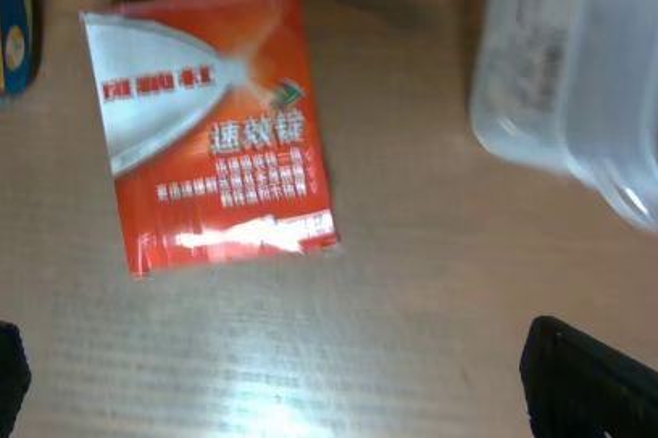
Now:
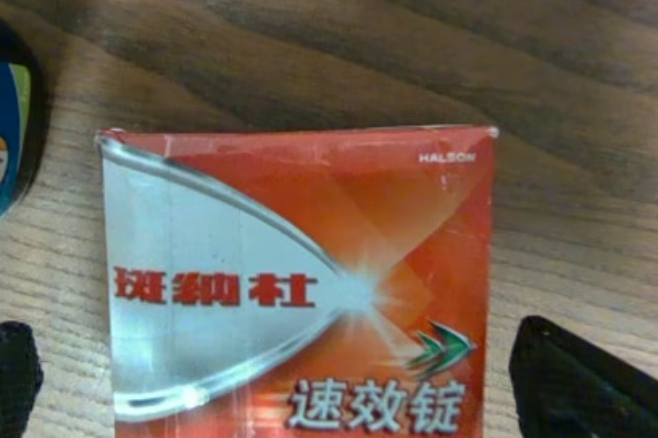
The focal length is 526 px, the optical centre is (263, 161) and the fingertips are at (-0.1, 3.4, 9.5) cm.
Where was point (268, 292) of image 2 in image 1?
[188, 79]
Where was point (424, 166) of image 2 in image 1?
out of view
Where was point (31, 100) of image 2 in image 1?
[33, 13]
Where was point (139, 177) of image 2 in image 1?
[109, 29]
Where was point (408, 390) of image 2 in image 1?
[271, 116]
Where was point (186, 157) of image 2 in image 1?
[133, 12]
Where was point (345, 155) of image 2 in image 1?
out of view
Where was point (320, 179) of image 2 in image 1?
[207, 13]
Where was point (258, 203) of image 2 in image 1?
[177, 30]
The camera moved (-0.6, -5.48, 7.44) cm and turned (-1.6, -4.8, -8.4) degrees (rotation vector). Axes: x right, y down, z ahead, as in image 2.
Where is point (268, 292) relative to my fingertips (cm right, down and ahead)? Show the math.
In image 1: (188, 79)
Lens distortion: small
Without the rotation = (188, 79) rotated by (1.6, 4.8, 8.4) degrees = (246, 58)
Shift in y = 58 - 292 = -234 px
Pixels from centre = 58 - 161 = -103 px
Depth = (focal length × move down - pixels from centre × move ahead) / shift = (526 × (-5.48) - (-103) × 7.44) / (-234) = (-2882.48 - (-766.32)) / (-234) = -2116.16 / (-234) = 9.0 cm
Right of the camera = (x - centre x) × depth / focal length = (268 - 263) × 9.0 / 526 = 0.1 cm
Down from the camera = (y - centre y) × depth / focal length = (292 - 161) × 9.0 / 526 = 2.2 cm
From the fingertips = (right, down, depth) - fingertips = (0.1, 2.2, 9.0) - (-0.1, 3.4, 9.5) = (0.2, -1.2, -0.5) cm
Between the fingers? maybe
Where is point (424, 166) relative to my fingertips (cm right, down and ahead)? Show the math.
In image 1: out of view, so can't triangulate
Depth ≈ 8.8 cm
Right of the camera = (x - centre x) × depth / focal length = (424 - 263) × 8.8 / 526 = 2.7 cm
Down from the camera = (y - centre y) × depth / focal length = (166 - 161) × 8.8 / 526 = 0.1 cm
From the fingertips = (right, down, depth) - fingertips = (2.7, 0.1, 8.8) - (-0.1, 3.4, 9.5) = (2.8, -3.3, -0.7) cm
Between the fingers? no
